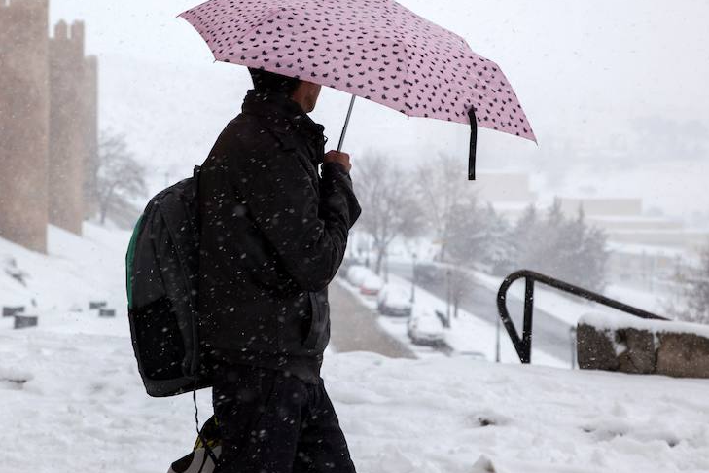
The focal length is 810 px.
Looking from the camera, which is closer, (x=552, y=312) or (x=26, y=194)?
(x=26, y=194)

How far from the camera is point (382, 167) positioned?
2099 inches

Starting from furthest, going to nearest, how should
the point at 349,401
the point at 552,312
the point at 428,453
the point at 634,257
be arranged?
the point at 634,257 → the point at 552,312 → the point at 349,401 → the point at 428,453

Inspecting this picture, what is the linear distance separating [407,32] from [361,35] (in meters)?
0.17

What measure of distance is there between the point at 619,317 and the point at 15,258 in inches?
916

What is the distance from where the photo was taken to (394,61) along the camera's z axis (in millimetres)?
2052

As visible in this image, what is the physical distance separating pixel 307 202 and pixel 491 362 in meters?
4.02

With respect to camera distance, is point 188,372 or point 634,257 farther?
point 634,257

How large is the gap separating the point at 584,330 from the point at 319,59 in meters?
3.96

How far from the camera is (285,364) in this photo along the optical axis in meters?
1.98

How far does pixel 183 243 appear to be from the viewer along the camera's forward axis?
1.97 meters

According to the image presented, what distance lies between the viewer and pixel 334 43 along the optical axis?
2.04 m

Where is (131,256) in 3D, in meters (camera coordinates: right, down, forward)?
(-0.54, 0.05, 1.96)

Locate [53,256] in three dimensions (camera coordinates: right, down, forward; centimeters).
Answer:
(-1075, 71, 2894)

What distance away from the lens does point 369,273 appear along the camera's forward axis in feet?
139

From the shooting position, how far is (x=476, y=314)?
1741 inches

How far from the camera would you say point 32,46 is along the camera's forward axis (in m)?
28.4

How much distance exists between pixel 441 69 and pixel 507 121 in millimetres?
259

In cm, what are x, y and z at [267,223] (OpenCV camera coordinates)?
(-20, -3, 190)

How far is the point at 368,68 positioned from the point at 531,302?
3943 mm

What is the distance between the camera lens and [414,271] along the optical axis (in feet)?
167

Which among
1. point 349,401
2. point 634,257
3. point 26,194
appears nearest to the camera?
point 349,401

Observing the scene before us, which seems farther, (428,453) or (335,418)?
(428,453)
